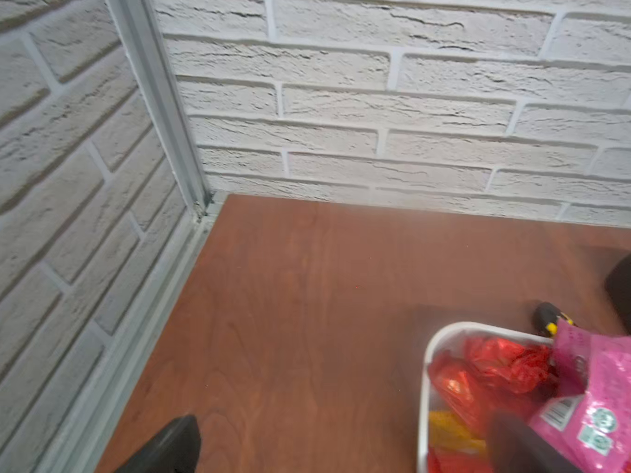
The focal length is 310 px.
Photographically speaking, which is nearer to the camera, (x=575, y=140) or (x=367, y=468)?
(x=367, y=468)

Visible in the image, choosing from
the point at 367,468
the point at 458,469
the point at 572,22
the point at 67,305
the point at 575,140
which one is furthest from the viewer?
the point at 575,140

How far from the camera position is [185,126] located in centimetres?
46.8

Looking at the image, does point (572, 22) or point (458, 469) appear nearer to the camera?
point (458, 469)

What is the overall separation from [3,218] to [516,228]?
580 millimetres

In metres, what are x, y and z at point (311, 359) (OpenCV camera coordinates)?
(-0.003, 0.128, 0.344)

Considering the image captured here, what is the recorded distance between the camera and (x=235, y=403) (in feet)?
1.057

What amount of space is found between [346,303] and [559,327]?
22.4 centimetres

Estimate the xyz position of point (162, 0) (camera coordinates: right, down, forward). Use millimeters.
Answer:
(-178, -260, 397)

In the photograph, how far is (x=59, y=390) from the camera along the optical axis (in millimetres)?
302

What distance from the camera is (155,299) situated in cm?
40.8

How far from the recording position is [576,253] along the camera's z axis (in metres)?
0.422

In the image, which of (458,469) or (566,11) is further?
(566,11)

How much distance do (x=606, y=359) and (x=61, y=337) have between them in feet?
1.509

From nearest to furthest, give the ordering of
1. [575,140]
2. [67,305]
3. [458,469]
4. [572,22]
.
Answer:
1. [458,469]
2. [67,305]
3. [572,22]
4. [575,140]

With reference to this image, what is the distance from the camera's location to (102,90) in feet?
1.090

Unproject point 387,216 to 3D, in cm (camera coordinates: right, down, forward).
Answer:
(11.7, -2.9, 49.7)

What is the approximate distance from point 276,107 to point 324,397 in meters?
0.362

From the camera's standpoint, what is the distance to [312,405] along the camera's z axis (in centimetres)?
31.1

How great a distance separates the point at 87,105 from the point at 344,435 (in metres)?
0.376

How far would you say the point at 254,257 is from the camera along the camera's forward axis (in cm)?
45.6

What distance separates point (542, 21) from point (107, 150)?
19.35 inches

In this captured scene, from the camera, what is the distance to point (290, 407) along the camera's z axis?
31.3cm
